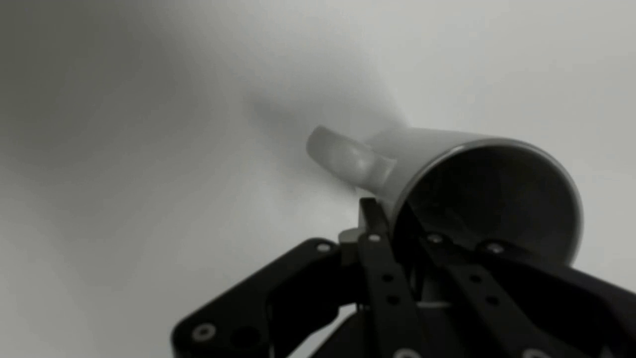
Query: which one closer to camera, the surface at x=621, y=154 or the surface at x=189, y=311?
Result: The surface at x=189, y=311
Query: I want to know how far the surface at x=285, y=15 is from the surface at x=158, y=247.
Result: 7.4 inches
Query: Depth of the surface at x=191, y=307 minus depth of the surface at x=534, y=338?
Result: 8.1 inches
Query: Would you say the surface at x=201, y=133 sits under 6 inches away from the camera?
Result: No
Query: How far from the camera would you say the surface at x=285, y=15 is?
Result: 9.8 inches
